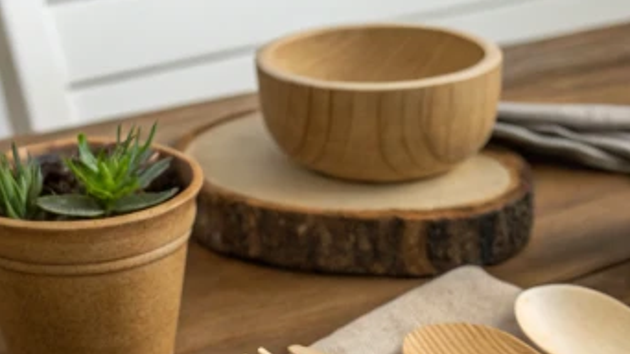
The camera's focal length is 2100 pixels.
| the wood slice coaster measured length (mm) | 123 |
